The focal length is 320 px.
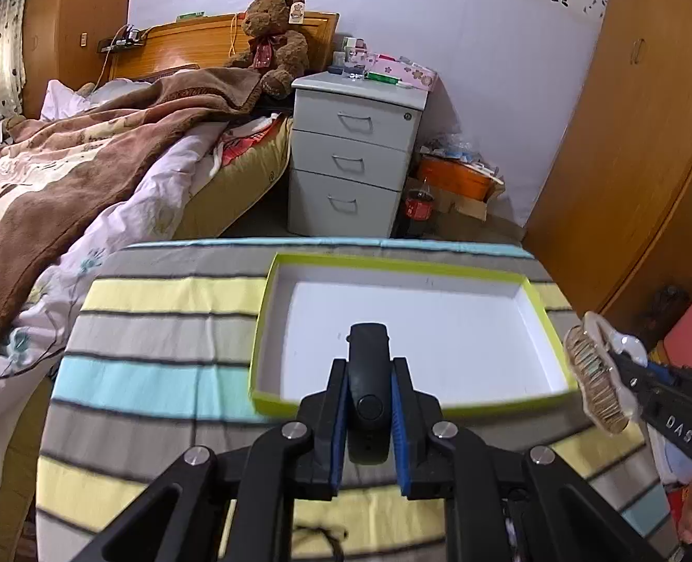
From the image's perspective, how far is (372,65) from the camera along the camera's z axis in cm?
98.8

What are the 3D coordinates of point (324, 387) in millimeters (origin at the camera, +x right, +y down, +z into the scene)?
(-17, 82, 239)

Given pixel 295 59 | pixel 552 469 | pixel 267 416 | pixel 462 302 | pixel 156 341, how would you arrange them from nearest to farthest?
pixel 552 469
pixel 267 416
pixel 156 341
pixel 462 302
pixel 295 59

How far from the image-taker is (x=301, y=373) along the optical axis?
0.24 meters

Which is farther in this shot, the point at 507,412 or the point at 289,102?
the point at 289,102

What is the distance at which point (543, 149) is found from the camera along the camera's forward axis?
1.12 meters

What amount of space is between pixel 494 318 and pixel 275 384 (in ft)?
0.77

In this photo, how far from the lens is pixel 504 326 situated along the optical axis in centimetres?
31.1

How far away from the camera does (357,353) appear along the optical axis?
0.370 feet

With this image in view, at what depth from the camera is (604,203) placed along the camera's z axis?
683 millimetres

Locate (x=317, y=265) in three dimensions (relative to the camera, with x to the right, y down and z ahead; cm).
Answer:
(-2.8, -1.5, 31.1)

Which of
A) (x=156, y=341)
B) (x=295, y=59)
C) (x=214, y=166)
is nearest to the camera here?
(x=156, y=341)

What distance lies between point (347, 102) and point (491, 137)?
28.21 inches

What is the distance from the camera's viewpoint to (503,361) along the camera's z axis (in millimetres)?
275

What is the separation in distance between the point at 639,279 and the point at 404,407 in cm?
83.1

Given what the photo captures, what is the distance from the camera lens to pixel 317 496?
0.198 feet

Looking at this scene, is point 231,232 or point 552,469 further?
point 231,232

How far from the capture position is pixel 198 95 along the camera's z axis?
77.5cm

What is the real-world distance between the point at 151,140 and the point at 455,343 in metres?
0.78

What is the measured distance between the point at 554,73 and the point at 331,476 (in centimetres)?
149.7

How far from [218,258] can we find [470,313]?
0.907 ft

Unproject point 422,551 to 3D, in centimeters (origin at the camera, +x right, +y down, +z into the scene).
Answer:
(4.7, 18.0, 15.2)

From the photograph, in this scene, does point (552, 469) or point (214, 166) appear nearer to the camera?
point (552, 469)
